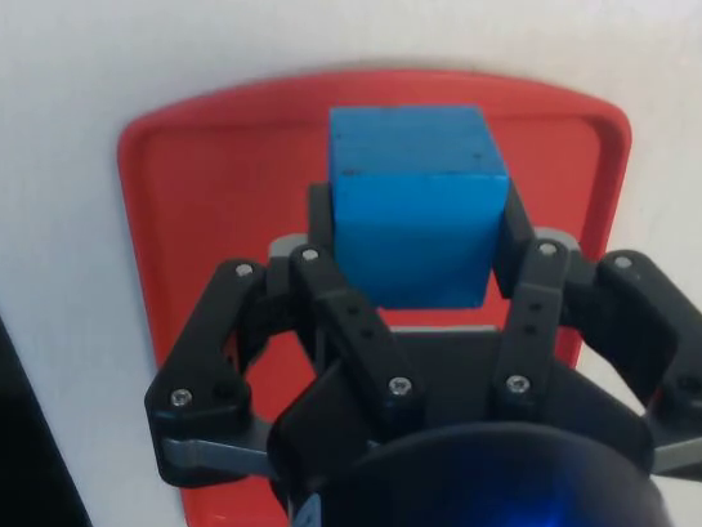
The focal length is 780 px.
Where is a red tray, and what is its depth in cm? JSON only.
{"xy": [162, 253], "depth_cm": 44.8}
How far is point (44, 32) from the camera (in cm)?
37.7
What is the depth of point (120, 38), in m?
0.378
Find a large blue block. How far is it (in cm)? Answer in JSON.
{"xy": [414, 200], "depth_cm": 19.5}
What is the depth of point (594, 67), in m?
0.386
